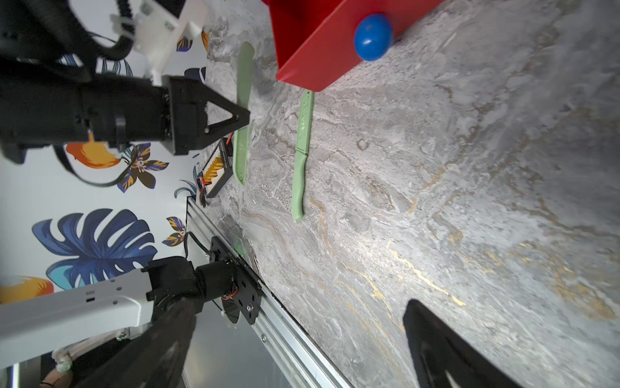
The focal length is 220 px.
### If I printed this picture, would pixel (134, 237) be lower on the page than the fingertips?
no

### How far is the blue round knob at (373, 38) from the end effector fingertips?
approx 18.4 cm

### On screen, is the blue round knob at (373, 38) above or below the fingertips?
above

